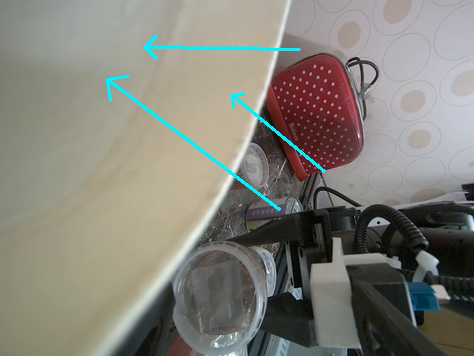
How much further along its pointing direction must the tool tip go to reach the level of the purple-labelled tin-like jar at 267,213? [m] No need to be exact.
about 0.22 m

